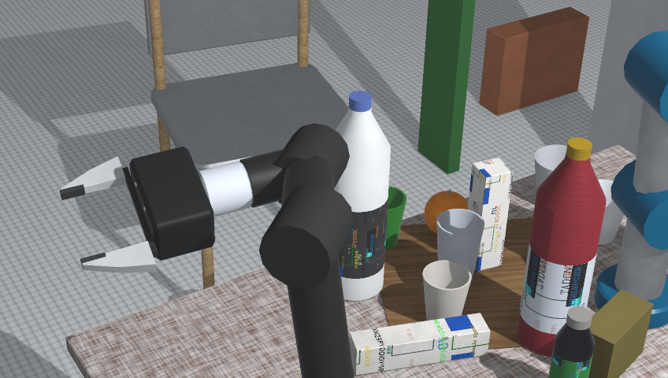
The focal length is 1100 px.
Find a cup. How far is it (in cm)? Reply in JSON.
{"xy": [459, 236], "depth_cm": 153.9}
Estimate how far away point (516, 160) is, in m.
3.369
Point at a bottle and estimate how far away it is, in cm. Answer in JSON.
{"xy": [573, 346], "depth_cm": 135.2}
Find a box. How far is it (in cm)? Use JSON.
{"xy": [418, 343], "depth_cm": 144.8}
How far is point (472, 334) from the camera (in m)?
1.462
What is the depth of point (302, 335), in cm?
104.4
